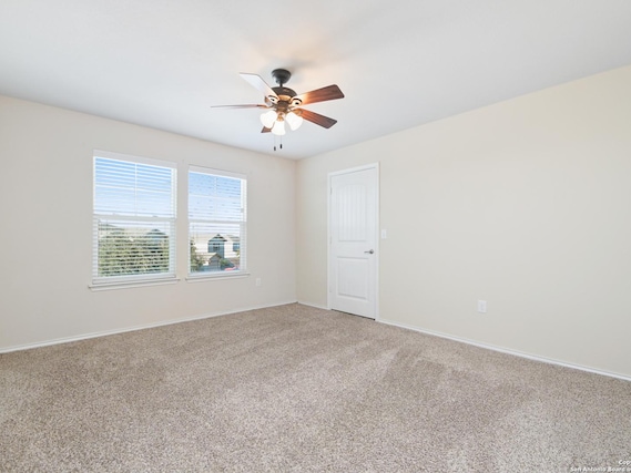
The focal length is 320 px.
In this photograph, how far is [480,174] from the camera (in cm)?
335

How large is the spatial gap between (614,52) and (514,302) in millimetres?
2130

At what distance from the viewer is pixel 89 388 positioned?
2.32 m

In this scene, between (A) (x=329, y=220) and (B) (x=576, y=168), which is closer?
(B) (x=576, y=168)

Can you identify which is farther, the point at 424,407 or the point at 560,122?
the point at 560,122

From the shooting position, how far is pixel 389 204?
416cm

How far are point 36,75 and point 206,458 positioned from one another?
3.23 metres

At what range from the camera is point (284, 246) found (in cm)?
534

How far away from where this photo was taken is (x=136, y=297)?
3.82 metres

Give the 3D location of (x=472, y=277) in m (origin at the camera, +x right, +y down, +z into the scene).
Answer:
(1.65, 0.43, 3.41)

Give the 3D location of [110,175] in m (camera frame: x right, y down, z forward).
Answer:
(-2.37, -0.70, 3.66)

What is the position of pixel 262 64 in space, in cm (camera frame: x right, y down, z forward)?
(-42, -134, 250)

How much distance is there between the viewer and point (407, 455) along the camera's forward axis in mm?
1651

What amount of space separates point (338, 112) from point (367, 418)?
2849mm

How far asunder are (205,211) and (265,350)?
2.26 meters

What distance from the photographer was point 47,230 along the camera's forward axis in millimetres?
3247

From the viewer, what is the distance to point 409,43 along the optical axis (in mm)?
2255

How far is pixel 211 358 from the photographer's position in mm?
2932

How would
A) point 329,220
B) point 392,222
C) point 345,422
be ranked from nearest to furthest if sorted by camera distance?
point 345,422, point 392,222, point 329,220

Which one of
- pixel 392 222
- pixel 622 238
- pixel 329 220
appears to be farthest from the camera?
pixel 329 220

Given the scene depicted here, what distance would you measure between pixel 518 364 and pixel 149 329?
388 centimetres

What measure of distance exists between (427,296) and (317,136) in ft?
7.90

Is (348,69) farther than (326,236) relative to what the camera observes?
No
